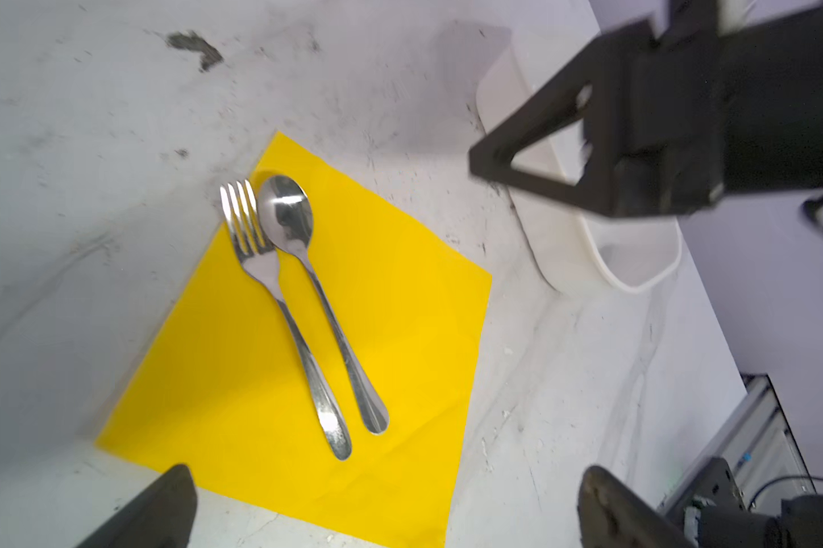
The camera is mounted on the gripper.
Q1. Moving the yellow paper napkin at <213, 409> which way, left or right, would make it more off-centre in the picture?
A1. left

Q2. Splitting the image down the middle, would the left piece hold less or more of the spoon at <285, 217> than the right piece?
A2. more

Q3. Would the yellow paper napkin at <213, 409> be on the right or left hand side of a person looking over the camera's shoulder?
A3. left

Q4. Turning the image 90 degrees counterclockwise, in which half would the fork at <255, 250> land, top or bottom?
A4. bottom

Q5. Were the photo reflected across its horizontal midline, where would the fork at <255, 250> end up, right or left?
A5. left

